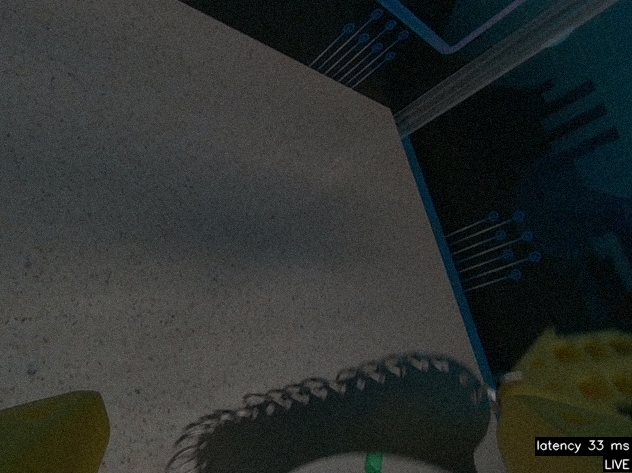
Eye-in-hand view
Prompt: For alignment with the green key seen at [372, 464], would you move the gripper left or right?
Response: right

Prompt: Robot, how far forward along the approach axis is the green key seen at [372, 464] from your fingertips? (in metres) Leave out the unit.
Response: 0.233

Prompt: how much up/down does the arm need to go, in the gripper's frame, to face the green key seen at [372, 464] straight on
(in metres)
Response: down by 0.323

